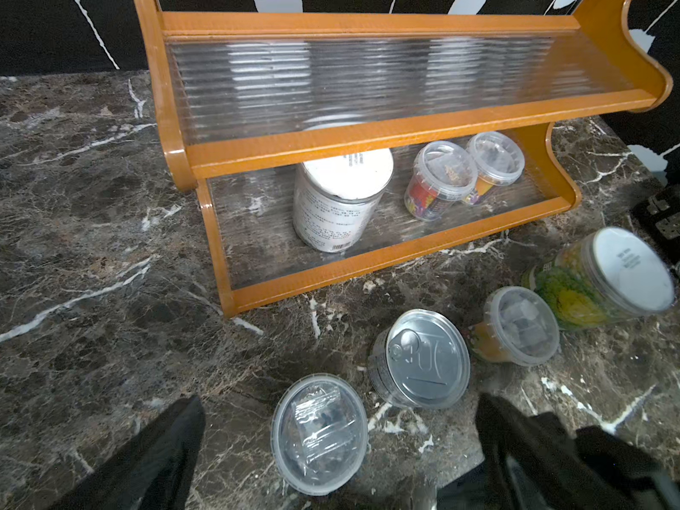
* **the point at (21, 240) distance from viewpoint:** 28 cm.
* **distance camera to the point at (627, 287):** 27 cm.
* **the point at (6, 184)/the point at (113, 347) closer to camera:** The point at (113, 347).
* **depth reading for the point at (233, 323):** 28 cm.
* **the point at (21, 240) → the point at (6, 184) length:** 7 cm.
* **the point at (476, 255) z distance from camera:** 37 cm.
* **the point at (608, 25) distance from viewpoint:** 32 cm.
